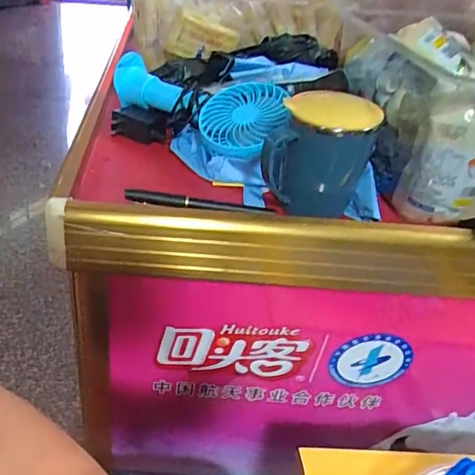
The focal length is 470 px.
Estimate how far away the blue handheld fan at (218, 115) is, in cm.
55.3
